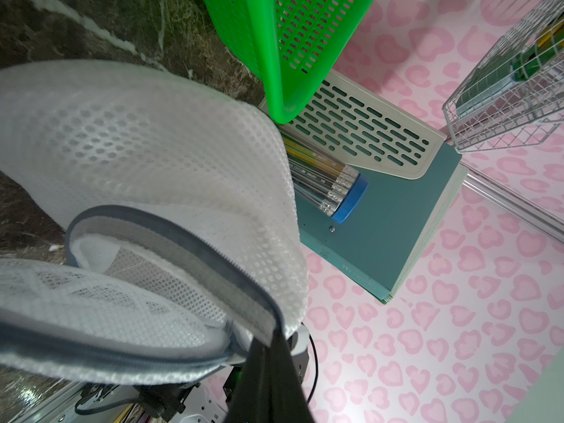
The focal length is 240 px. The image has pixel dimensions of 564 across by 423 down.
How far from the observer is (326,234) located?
35.7 centimetres

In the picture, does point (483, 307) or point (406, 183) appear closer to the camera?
point (406, 183)

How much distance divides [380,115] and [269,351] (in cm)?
39.6

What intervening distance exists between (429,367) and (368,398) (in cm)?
20.0

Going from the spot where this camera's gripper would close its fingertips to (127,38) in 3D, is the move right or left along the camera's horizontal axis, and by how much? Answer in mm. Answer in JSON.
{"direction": "left", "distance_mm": 100}

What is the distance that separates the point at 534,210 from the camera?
26.58 inches

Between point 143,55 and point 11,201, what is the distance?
0.13 metres

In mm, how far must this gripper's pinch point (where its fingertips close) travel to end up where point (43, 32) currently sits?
185

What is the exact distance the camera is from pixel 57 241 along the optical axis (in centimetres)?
19.0

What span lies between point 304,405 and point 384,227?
1.089 feet

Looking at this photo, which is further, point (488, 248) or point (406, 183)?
point (488, 248)

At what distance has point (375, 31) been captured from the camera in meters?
0.47

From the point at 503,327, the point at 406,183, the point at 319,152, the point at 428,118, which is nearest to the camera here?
the point at 319,152

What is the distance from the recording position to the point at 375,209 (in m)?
0.36

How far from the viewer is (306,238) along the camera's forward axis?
0.36 meters

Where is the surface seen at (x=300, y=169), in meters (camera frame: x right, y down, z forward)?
(0.022, -0.050, 0.303)

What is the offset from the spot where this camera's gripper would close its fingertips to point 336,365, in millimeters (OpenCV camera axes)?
(174, 399, 656)

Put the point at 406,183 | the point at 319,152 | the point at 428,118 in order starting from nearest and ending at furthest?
the point at 319,152, the point at 406,183, the point at 428,118

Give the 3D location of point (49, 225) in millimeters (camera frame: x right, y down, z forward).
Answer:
(-183, 10, 176)

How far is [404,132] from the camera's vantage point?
383 mm

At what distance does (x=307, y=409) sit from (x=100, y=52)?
207 millimetres

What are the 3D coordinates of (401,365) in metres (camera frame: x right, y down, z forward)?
(0.357, 0.434, 0.732)

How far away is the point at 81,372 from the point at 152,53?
7.73 inches

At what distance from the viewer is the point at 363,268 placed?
346 mm

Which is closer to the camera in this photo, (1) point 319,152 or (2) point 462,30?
(1) point 319,152

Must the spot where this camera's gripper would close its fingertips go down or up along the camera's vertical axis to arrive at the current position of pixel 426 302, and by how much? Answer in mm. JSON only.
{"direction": "down", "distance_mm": 202}

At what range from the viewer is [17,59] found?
114 millimetres
